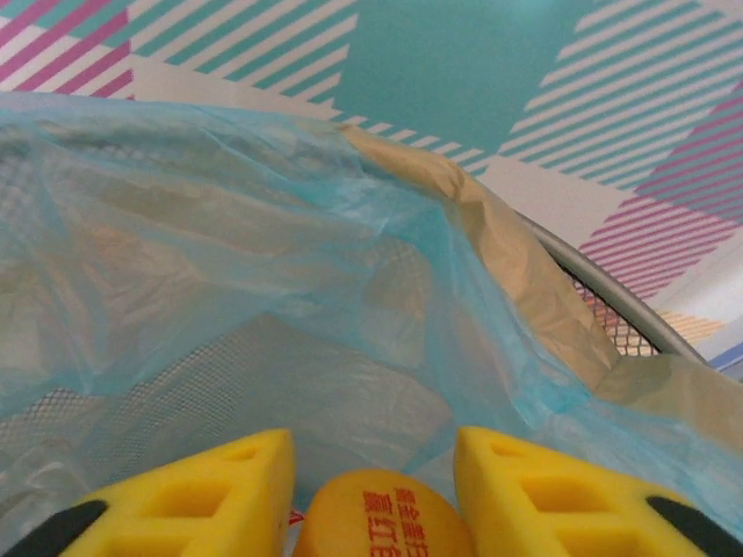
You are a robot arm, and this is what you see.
Input: the orange bottle at x=382, y=522 less than 4 centimetres from the end effector fingertips
A. No B. Yes
Output: B
Input: From the camera's perspective on the wrist, up or down to point at the blue bag liner at x=232, y=279?
A. up B. down
Output: A
Input: How far forward of the tool tip is the blue bag liner at x=232, y=279, along the tool axis?
A. 4.6 centimetres B. 9.6 centimetres
Output: A
Input: Please say if the blue bag liner at x=232, y=279 is on the left or right of the tool.
A. right B. left
Output: B
